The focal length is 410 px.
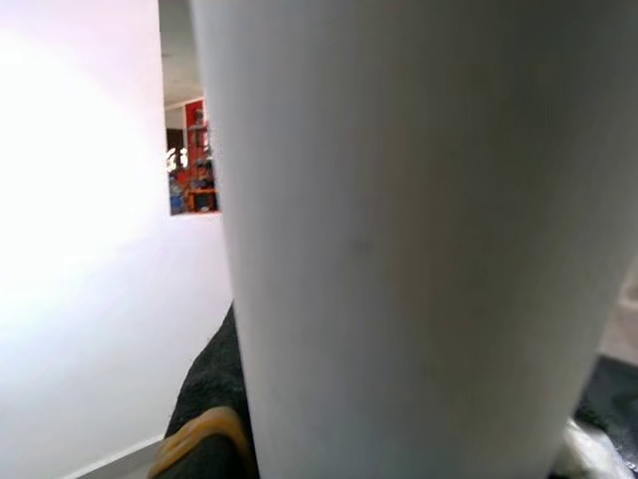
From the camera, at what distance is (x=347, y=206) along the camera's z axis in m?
0.048

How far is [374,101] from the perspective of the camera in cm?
4.4

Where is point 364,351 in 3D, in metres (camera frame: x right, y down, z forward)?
(0.006, 0.015, 0.053)

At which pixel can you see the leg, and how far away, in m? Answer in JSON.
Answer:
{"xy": [399, 240], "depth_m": 0.048}

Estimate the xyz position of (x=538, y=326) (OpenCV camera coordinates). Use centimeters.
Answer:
(2.9, 1.2, 5.2)

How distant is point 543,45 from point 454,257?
0.024m

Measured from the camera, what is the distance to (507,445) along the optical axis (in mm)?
60

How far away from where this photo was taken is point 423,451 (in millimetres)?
57

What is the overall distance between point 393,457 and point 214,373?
0.031m

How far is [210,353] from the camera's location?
7.3 centimetres

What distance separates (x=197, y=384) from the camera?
6.7cm

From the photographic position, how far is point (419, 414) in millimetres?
55

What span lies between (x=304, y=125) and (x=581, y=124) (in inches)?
1.21

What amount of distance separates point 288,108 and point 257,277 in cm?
2.4

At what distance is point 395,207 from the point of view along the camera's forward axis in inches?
1.85
